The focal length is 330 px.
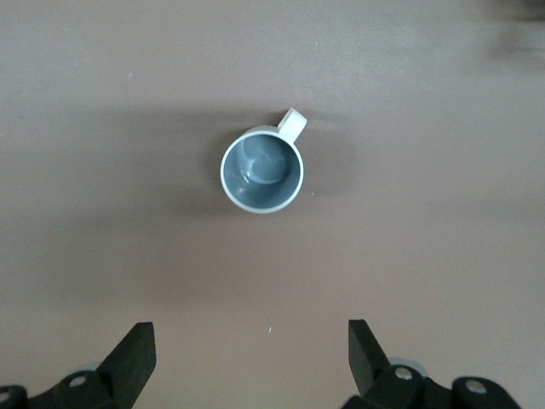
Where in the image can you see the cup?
(262, 170)

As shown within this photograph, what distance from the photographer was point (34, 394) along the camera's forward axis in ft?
1.860

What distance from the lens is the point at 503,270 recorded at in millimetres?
464

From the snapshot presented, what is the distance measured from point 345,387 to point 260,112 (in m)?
0.459

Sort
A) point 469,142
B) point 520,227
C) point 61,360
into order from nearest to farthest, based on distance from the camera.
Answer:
point 469,142, point 520,227, point 61,360

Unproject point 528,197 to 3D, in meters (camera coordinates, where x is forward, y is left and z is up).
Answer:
(0.427, -0.332, 0.011)

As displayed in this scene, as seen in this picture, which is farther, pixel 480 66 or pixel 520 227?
pixel 520 227

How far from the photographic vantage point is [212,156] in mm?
421

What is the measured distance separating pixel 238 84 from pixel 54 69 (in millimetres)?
221

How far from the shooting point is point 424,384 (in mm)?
100

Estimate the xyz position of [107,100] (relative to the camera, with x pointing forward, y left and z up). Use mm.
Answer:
(400, 204, 128)

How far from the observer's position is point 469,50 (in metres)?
0.371

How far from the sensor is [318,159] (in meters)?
0.418

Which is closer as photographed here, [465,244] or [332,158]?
[332,158]

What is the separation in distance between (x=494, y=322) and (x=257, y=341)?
36.2cm

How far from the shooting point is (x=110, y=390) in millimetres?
111

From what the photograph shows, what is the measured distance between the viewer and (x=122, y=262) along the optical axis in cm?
47.5

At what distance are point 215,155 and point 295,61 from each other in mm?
148
